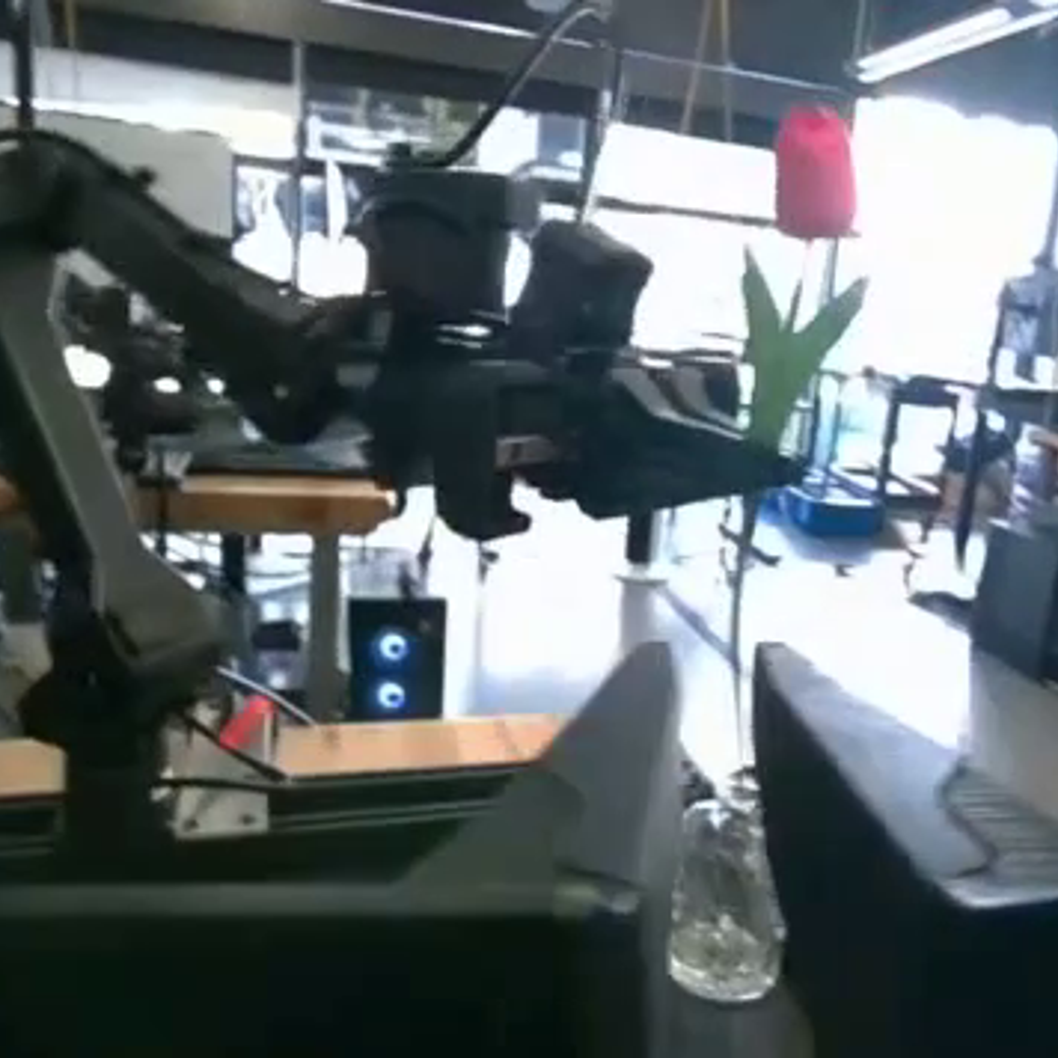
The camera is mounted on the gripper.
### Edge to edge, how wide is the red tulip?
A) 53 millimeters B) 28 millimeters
B)

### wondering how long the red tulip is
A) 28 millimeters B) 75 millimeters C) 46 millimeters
C)

